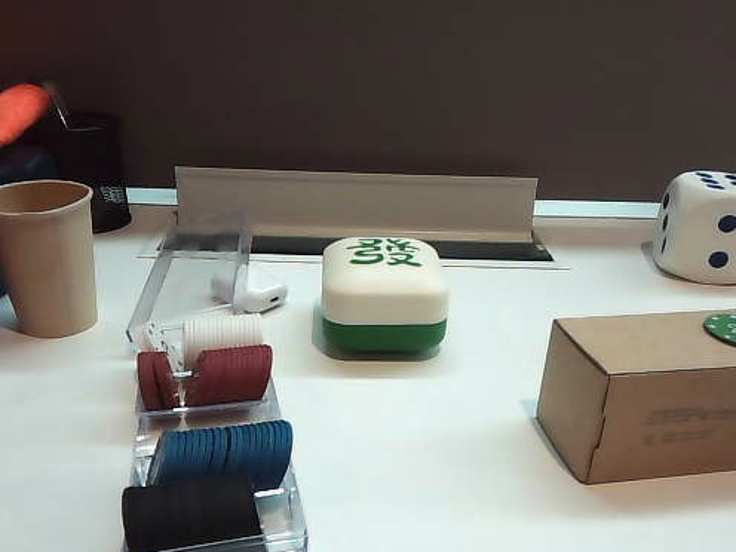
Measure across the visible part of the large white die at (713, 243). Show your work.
Physical size ≈ 10.0 cm
Edges: (708, 283), (723, 173)
Size in the image = √((723 - 708)² + (283 - 173)²) = 111 px
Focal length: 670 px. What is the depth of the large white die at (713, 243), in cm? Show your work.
Distance from the camera = focal length · physical size / size in the image = 670 · 10.0 / 111 = 60.4 cm
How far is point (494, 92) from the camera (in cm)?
67.6
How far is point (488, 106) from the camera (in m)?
0.68
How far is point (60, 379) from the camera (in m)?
0.43
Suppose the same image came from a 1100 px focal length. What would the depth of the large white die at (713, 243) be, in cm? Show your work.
Distance from the camera = focal length · physical size / size in the image = 1100 · 10.0 / 111 = 99.1 cm
